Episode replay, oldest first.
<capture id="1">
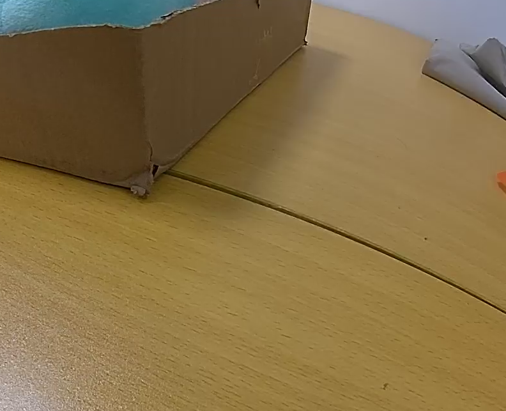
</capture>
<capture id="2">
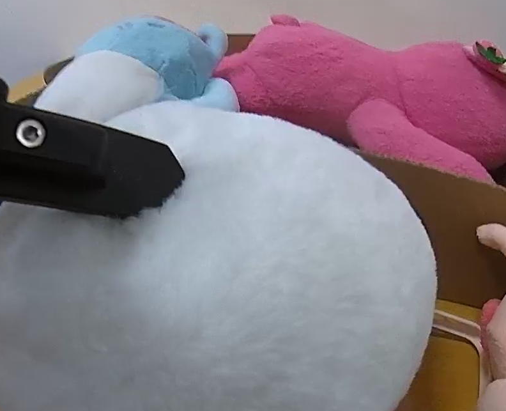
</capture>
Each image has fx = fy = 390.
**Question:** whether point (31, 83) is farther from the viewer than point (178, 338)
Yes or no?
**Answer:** yes

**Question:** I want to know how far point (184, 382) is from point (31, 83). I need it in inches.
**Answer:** 35

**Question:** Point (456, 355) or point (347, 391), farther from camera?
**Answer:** point (456, 355)

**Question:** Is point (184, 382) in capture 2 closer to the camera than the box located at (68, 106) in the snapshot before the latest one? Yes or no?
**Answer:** yes

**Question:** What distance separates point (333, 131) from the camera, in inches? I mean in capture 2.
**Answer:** 14

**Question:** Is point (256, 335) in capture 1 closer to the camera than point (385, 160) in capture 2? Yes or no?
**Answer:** yes

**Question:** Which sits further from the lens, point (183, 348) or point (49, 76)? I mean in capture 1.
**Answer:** point (49, 76)

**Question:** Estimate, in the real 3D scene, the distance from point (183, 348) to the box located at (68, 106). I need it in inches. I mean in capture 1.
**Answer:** 5

